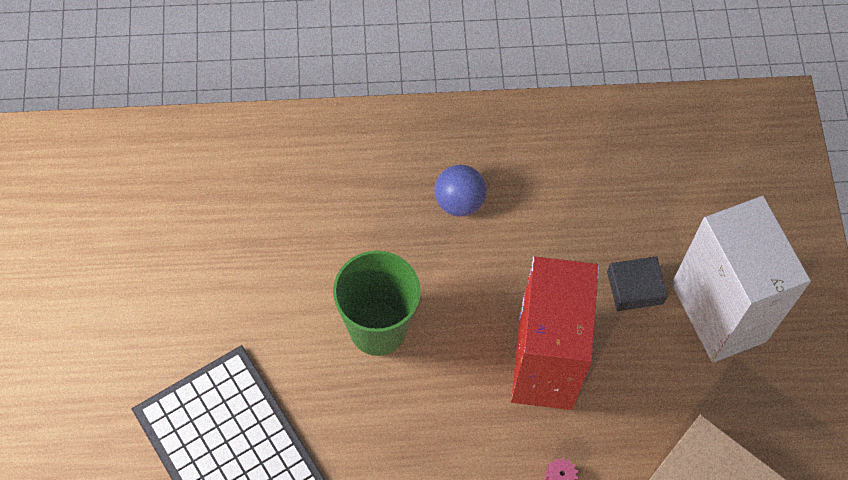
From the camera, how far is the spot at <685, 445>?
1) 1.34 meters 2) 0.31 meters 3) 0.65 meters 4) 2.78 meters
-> 1) 1.34 meters
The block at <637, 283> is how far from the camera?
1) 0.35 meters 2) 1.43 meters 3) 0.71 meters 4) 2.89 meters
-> 2) 1.43 meters
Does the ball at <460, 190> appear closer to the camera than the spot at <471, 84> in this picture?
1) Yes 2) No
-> 1) Yes
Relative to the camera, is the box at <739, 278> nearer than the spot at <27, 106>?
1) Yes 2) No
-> 1) Yes
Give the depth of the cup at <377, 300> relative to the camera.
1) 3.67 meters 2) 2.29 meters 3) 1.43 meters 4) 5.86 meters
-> 3) 1.43 meters
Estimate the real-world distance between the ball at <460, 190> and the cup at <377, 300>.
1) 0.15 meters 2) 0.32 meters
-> 1) 0.15 meters
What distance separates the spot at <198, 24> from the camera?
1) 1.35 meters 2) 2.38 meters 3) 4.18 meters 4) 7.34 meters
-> 2) 2.38 meters
